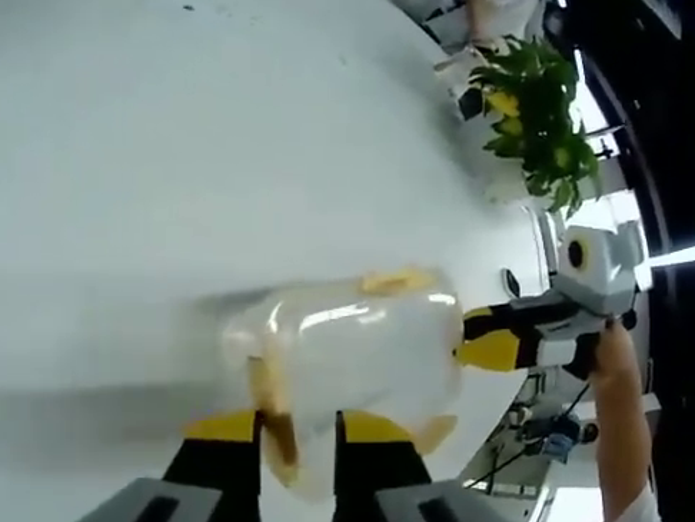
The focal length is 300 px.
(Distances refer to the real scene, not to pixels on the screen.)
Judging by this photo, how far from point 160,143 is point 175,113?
0.097 feet

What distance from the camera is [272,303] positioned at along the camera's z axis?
0.630 ft

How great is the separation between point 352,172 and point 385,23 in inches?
21.92

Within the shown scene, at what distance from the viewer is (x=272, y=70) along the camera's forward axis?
24.8 centimetres

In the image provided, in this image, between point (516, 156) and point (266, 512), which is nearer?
point (266, 512)

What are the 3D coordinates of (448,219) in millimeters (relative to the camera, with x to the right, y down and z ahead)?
(155, -63, 441)

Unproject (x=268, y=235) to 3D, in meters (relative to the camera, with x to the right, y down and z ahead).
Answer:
(-0.056, -0.018, 0.207)

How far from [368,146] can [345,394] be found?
257 millimetres

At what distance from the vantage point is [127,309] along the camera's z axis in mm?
130

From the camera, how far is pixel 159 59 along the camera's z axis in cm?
16.4

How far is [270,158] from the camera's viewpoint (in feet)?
0.73

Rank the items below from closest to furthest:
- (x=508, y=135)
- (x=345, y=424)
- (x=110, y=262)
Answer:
(x=345, y=424) < (x=110, y=262) < (x=508, y=135)

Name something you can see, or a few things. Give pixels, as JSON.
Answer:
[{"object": "clear container", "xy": [339, 361]}]

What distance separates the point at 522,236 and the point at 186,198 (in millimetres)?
1069

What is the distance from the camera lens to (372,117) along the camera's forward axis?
35.2cm

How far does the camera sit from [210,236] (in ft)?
0.58

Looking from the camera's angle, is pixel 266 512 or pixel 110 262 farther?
pixel 266 512

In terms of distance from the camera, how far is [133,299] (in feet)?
0.44
